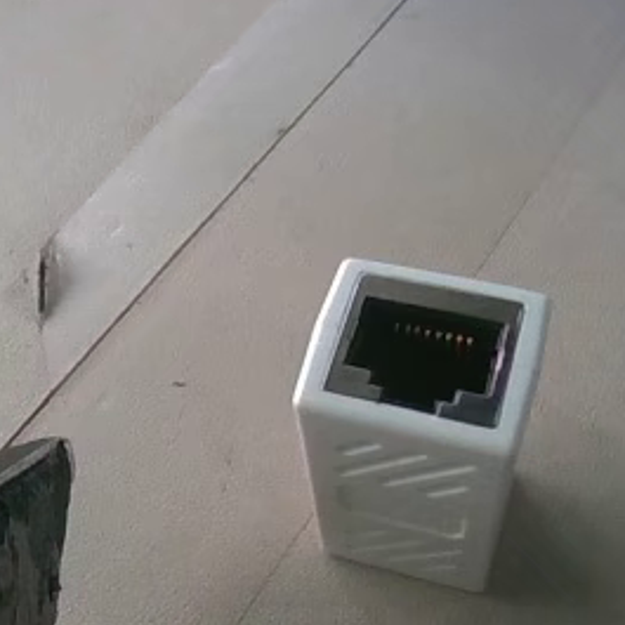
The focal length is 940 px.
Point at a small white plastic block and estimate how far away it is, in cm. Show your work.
Pixel: (423, 425)
Endpoints: (293, 392), (520, 446)
Apparent size = sqrt((520 - 293)**2 + (446 - 392)**2) = 233 px
Physical size ~ 2.3 cm
Depth = focal length * physical size / apparent size = 940 * 2.3 / 233 = 9.3 cm
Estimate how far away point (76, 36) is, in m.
0.182
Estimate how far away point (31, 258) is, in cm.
15.2
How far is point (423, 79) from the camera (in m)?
0.166
